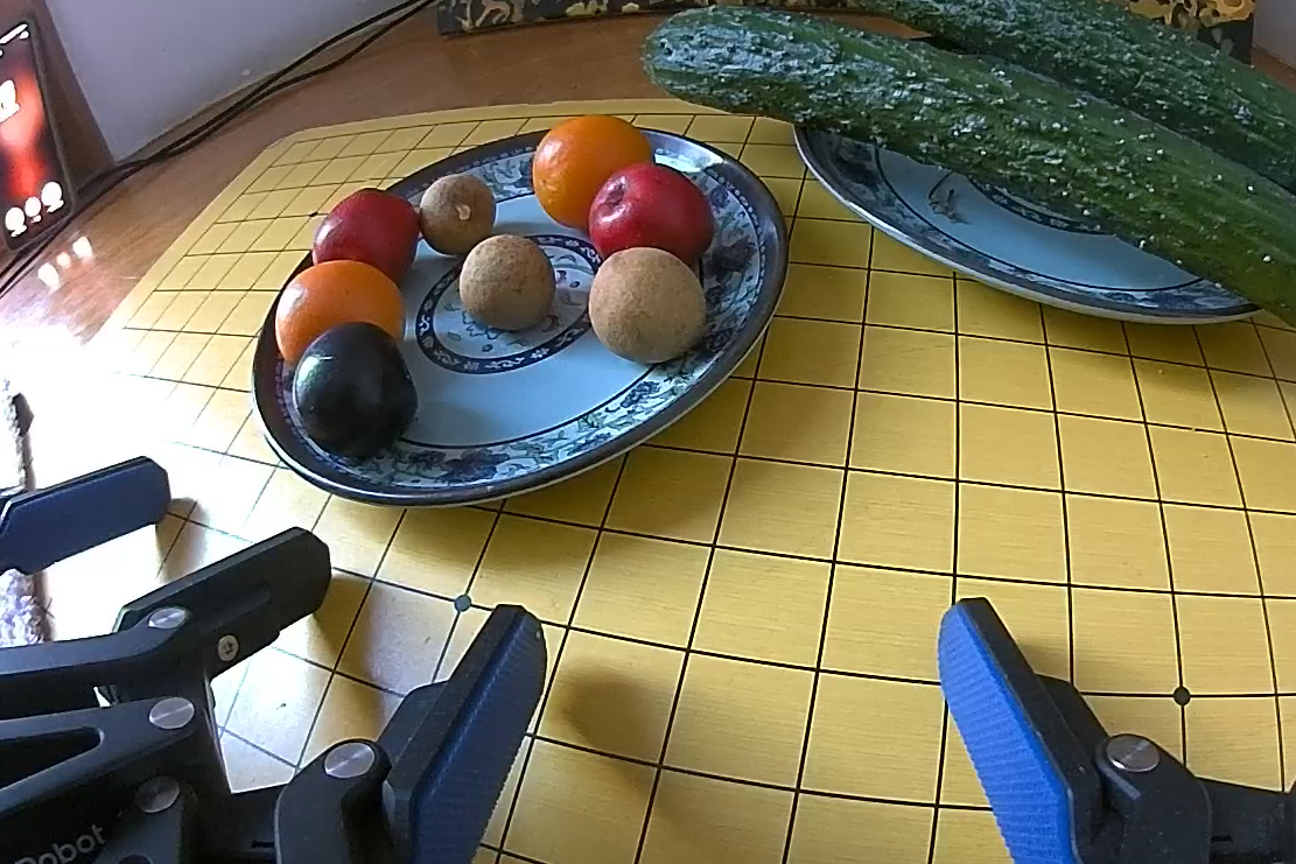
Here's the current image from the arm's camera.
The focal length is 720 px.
> In normalised coordinates running from -1 at the left edge to +1 at the right edge, is the blue patterned plate near (1006, 241)'s horizontal coordinate positive or negative?
positive
> Suppose the image is mirrored so that its top and bottom trade places. Is the blue patterned plate near (1006, 241) then on the right or left side?
right
